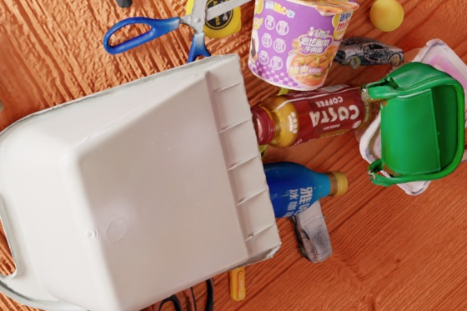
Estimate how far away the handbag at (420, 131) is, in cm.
88.3
